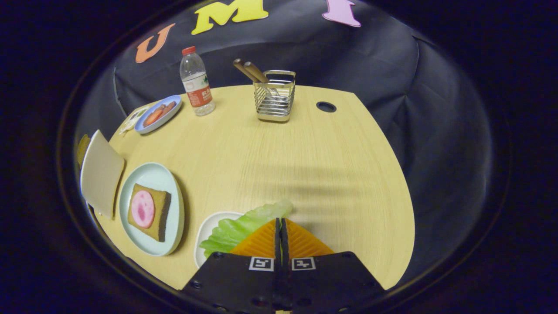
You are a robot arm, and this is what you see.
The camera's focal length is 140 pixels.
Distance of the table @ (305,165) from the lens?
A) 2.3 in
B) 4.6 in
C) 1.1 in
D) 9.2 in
D
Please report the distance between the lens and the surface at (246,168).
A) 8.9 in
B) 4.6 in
A
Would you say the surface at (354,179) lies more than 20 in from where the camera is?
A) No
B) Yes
A
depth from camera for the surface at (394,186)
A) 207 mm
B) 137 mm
A
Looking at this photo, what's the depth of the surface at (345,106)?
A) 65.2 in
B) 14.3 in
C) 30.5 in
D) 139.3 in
B
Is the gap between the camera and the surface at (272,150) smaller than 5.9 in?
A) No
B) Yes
A
